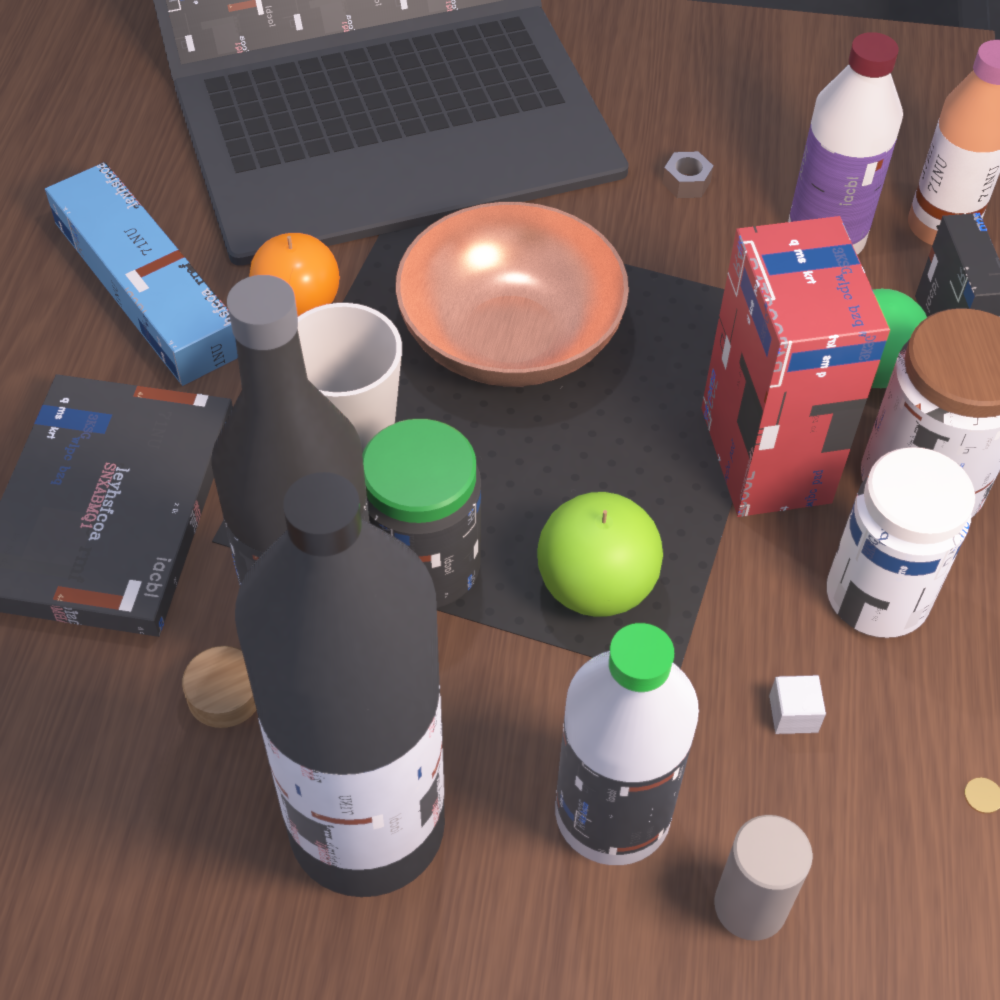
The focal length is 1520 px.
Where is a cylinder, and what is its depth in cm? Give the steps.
Pixel: (762, 877)
Edges: (726, 863), (798, 892)
Span in pixels = sqrt((798 - 726)^2 + (892 - 863)^2) = 78 px
Real span: about 3.8 cm
Depth = focal length * real span / span in pixels = 1520 * 3.8 / 78 = 74.1 cm
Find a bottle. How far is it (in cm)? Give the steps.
Pixel: (347, 691)
Edges: (251, 688), (438, 680)
Span in pixels = sqrt((438 - 251)^2 + (688 - 680)^2) = 187 px
Real span: about 8.4 cm
Depth = focal length * real span / span in pixels = 1520 * 8.4 / 187 = 68.3 cm
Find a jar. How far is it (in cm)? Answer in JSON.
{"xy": [428, 499], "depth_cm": 84.8}
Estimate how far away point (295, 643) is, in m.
0.630
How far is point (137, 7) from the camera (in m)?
1.270
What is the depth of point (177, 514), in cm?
94.8
